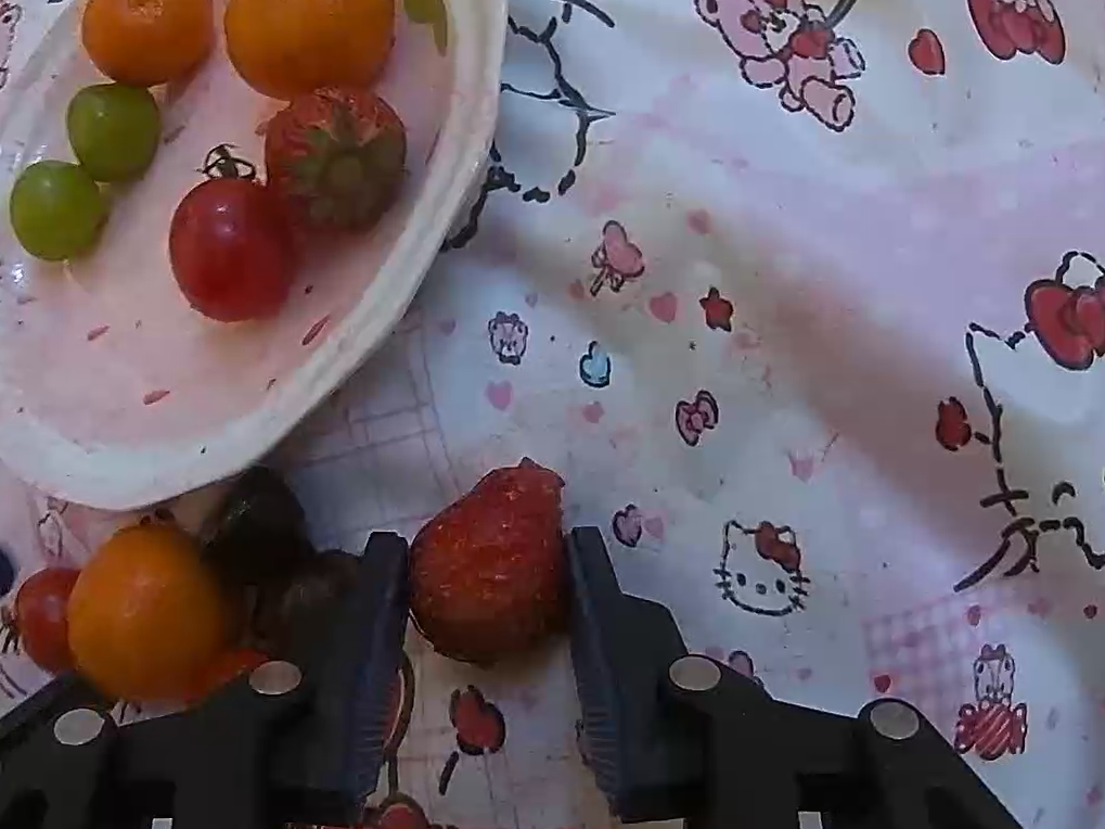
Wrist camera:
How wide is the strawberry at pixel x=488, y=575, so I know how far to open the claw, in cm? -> I'd say 2.7 centimeters.
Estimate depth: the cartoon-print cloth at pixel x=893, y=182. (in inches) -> Maybe 4.1 inches.
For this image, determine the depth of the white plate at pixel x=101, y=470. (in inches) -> Around 5.6 inches.
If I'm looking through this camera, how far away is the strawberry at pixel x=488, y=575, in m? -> I'd estimate 0.108 meters.
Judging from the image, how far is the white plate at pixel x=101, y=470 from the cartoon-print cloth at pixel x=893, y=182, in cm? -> Straight line: 18.3 centimeters.
